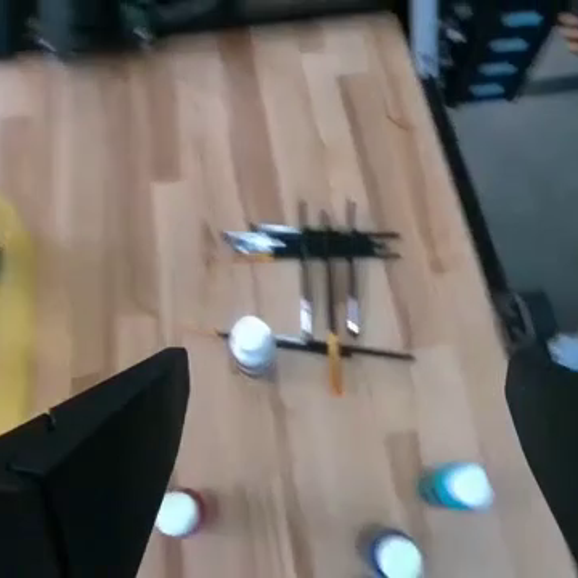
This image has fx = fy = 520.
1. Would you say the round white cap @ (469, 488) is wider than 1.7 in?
No.
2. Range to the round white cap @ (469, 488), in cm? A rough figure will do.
36
